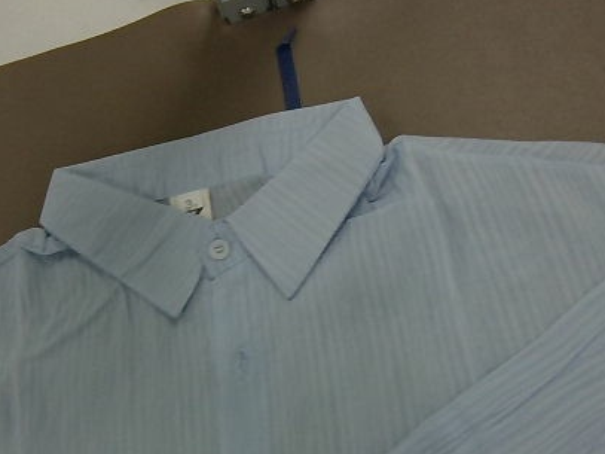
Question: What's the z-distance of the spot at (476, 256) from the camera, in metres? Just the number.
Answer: 0.374

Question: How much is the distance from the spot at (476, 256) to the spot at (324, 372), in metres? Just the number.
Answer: 0.102

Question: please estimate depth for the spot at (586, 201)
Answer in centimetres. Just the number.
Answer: 37.5

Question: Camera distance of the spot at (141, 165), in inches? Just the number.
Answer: 17.3

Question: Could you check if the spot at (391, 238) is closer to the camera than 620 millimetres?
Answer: yes

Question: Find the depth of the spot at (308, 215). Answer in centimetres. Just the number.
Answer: 40.1

